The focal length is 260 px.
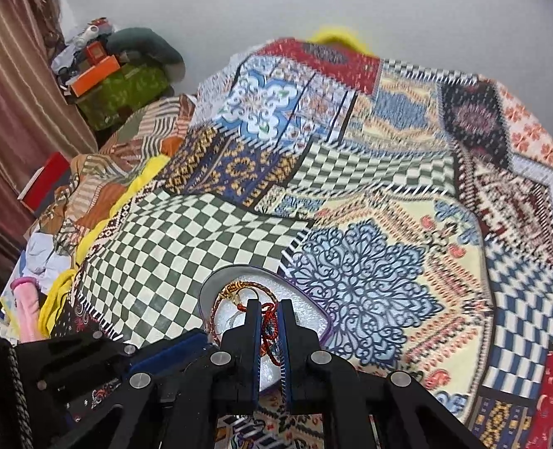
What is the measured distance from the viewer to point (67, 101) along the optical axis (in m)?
1.06

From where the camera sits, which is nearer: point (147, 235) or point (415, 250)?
point (415, 250)

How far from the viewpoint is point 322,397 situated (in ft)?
0.20

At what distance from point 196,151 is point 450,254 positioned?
1.093ft

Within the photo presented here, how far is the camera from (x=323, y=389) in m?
0.07

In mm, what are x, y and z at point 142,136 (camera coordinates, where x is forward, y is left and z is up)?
(805, 480, 328)

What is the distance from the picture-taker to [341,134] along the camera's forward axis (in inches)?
14.30

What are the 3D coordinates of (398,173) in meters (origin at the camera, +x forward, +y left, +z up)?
(0.261, -0.136, 0.059)

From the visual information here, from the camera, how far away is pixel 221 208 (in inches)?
11.22

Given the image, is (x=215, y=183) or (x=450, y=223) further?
(x=215, y=183)

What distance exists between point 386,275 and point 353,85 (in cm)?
40.2

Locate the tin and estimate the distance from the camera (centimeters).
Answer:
(231, 271), 19.1 centimeters

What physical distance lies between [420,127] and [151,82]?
58.03 inches

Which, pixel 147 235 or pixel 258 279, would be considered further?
pixel 147 235

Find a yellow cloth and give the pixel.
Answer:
[60,298]

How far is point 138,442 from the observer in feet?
0.13

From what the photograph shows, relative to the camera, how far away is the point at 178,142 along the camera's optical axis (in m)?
0.74

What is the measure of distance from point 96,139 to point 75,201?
3.562ft

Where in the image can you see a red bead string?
(270, 334)

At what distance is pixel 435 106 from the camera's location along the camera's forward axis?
0.41m
